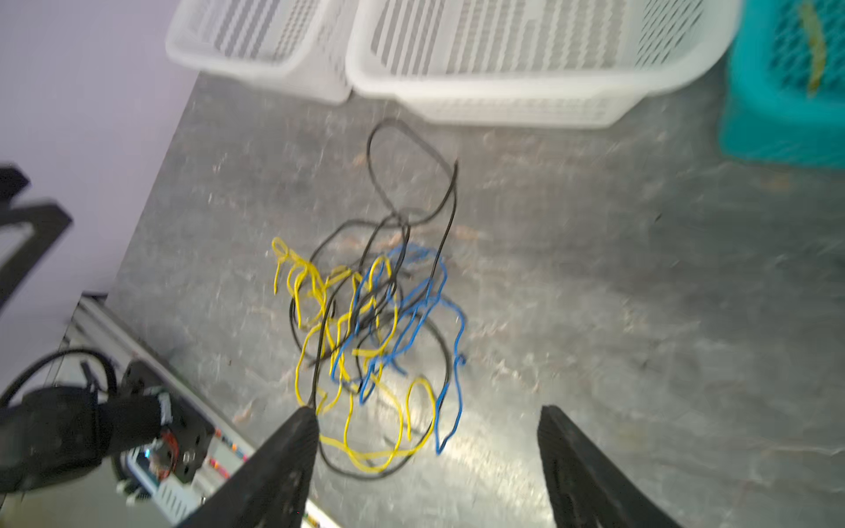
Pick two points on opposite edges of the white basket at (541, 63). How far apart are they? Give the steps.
True span ≈ 25.1 cm
Edge pixels: (346, 63), (714, 63)
Apparent span = 714 − 346 = 368 px
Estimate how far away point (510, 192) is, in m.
0.294
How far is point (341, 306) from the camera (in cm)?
33.8
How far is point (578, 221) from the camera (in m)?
0.267
